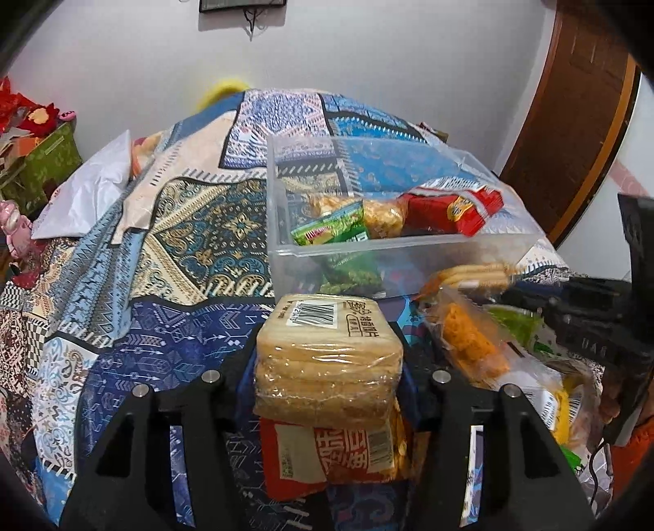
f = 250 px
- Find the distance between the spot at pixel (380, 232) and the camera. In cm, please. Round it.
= 20
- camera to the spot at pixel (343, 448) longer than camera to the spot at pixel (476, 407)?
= Yes.
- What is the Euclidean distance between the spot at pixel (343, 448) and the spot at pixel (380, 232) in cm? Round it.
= 16
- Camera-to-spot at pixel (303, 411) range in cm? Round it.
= 8
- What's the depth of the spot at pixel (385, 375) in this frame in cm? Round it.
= 8
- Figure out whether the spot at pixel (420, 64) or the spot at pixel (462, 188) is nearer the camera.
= spot at pixel (462, 188)
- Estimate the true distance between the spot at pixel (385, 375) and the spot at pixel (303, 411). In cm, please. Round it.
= 3
